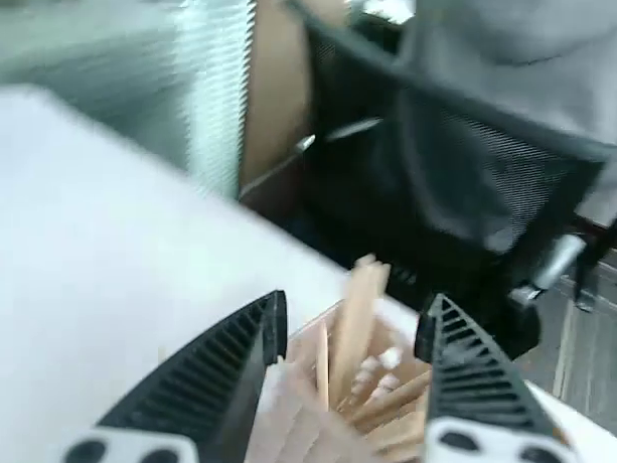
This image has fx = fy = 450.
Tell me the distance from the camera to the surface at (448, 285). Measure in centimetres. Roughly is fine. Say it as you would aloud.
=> Eighty centimetres.
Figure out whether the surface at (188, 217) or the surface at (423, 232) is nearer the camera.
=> The surface at (188, 217).
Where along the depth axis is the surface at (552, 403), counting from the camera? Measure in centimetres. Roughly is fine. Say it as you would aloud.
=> Forty-five centimetres.
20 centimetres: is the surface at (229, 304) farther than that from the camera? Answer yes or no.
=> Yes.
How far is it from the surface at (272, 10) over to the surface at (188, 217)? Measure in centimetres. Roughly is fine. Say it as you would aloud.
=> Seventy-five centimetres.
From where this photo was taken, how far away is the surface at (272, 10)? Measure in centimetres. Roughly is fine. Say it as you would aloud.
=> One hundred seven centimetres.
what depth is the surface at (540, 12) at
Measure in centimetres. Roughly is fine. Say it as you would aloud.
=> Fifty-six centimetres.
